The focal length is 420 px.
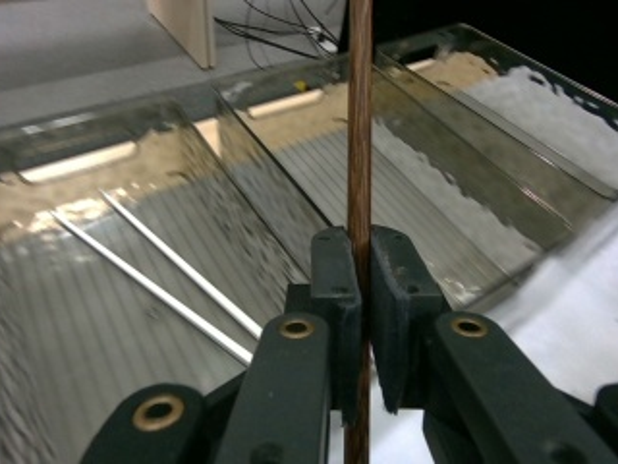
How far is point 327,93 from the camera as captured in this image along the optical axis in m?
0.423

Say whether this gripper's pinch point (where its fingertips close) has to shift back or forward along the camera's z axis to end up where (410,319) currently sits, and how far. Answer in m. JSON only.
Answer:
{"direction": "back", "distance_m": 0.039}

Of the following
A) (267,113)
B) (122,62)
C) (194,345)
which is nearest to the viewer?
(194,345)

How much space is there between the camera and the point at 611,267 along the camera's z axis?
1.193 feet

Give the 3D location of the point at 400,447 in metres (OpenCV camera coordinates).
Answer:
(0.056, 0.131, 0.252)

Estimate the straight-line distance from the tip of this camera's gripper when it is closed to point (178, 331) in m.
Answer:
0.205

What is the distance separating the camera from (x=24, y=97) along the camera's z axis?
1.488m

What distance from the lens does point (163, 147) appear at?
1.157 feet

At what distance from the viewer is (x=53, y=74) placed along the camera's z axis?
62.83 inches

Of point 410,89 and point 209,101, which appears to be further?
point 410,89

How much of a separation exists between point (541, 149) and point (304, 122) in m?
0.272

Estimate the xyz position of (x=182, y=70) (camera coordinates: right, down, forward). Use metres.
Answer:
(-0.510, -0.652, 1.706)

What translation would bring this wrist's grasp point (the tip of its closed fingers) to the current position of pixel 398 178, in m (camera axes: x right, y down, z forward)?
(0.074, -0.059, 0.293)

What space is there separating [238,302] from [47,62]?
1794 millimetres

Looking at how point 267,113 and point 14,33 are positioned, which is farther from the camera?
point 14,33

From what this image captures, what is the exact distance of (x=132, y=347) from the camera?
272 mm

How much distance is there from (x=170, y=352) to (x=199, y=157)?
0.143 metres

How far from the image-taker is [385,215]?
14.66 inches

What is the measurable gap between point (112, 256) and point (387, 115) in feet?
0.896

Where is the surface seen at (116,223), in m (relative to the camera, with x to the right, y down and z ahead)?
(-0.152, -0.007, 0.336)

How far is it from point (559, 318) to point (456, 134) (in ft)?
0.551

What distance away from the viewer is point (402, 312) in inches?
2.93

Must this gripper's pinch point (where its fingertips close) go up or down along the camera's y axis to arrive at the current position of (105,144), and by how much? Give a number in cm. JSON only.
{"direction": "up", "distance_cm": 7.5}

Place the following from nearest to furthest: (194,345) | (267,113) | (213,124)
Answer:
(194,345) < (213,124) < (267,113)

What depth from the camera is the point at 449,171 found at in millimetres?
359

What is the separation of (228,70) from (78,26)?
739 millimetres

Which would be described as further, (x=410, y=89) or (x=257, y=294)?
(x=410, y=89)
